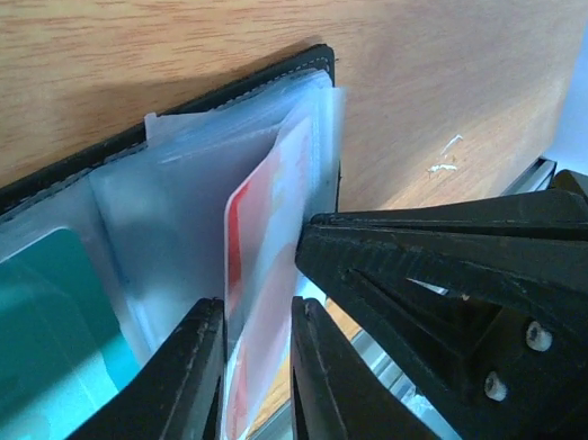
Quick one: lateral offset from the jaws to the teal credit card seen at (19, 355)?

Estimate: 4 cm to the left.

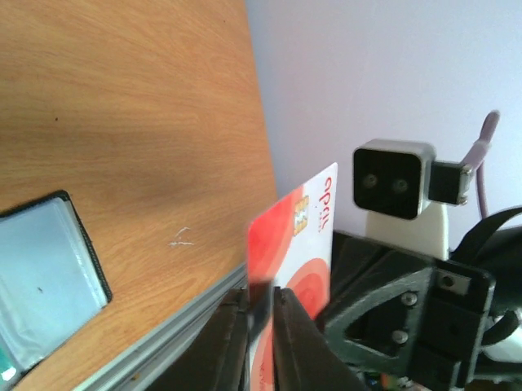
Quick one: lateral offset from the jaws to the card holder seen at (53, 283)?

Estimate: 15 cm to the left.

